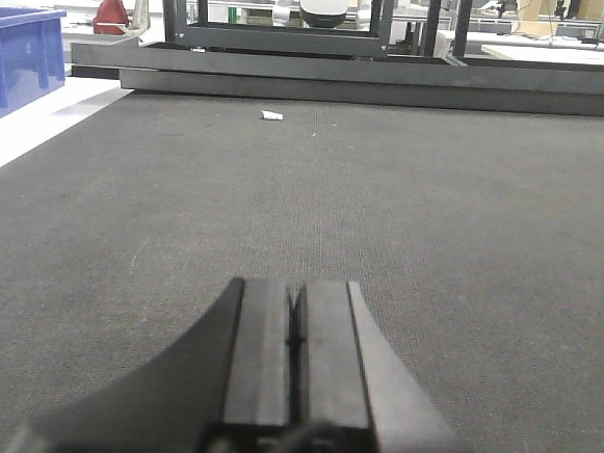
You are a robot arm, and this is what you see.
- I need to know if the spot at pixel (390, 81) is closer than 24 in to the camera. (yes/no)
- No.
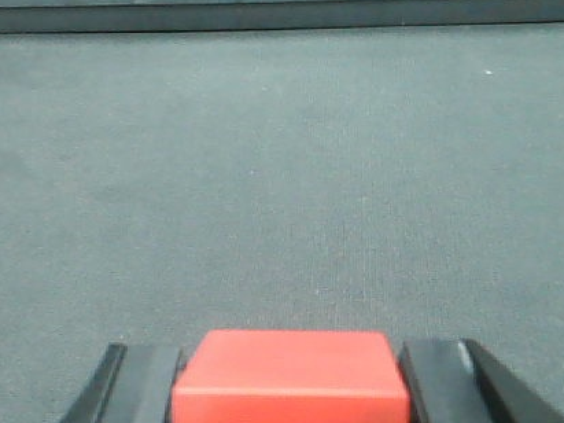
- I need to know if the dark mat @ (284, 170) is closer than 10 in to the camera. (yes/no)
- No.
